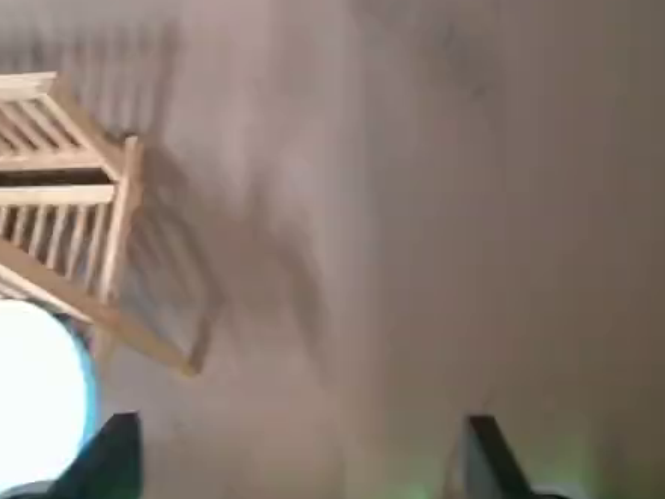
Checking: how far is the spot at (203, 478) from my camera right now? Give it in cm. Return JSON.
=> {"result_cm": 77.9}
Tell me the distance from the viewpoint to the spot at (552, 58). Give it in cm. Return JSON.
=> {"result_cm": 51.1}
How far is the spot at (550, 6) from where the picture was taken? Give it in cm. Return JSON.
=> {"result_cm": 49.4}
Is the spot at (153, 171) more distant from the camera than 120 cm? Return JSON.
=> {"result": false}
